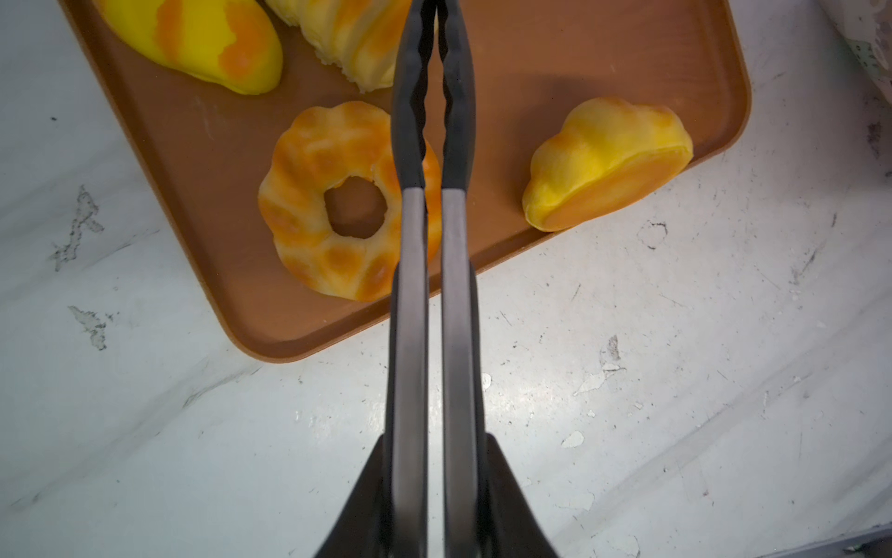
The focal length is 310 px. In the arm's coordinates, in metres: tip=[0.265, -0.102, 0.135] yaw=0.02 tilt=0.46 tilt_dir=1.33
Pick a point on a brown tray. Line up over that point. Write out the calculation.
Brown tray: at (571, 51)
Spot straight below the gripper: (435, 456)
Error right in the image: about 0.108 m
Error up in the image: about 0.190 m
Image right, in the arm's axes = (cos(yaw), sin(yaw)) = (cos(0.02), sin(0.02)) = (1.000, 0.020)
Image up, in the arm's axes = (-sin(yaw), cos(yaw)) = (-0.020, 1.000)
Move = error right * image right + error up * image up = 0.108 * (1.000, 0.020) + 0.190 * (-0.020, 1.000) = (0.104, 0.192) m
Target = tip + move = (0.265, -0.102) + (0.104, 0.192) = (0.369, 0.090) m
Distance to move = sqrt(0.104^2 + 0.192^2) = 0.218 m
Lined up before moving (within 0.02 m)? 0.218 >= 0.02, so no
